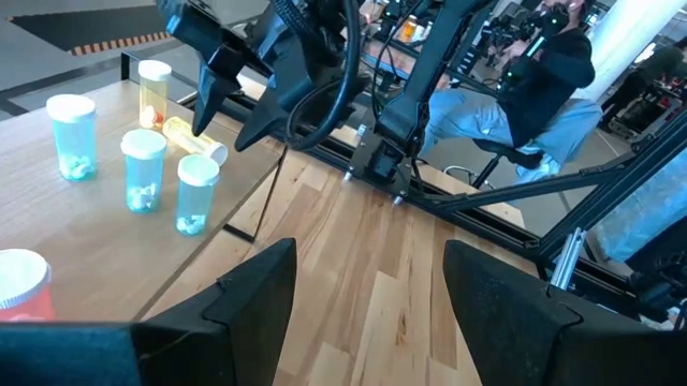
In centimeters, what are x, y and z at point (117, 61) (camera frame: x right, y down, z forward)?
(-144.8, -85.4, 218.4)

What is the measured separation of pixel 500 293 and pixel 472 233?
2.129 ft

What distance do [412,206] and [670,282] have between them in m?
0.51

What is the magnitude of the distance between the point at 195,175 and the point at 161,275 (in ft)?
0.24

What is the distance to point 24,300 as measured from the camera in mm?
150

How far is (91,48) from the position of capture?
2.19 m

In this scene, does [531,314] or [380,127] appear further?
[380,127]

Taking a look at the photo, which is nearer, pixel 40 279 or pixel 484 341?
pixel 484 341

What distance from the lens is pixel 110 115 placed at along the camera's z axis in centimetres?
33.4

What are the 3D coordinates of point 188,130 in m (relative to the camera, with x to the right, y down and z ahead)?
(-0.162, -0.068, 0.356)

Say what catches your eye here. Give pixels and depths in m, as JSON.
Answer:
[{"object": "red-orange bottle", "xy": [22, 284], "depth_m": 0.148}]

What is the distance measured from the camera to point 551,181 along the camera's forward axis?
23.66 inches

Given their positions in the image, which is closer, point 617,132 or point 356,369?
point 356,369

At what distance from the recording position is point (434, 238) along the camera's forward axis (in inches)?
24.70

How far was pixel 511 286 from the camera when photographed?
0.242 feet

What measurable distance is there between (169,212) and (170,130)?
0.11m

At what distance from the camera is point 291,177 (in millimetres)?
606

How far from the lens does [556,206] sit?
2.45 m
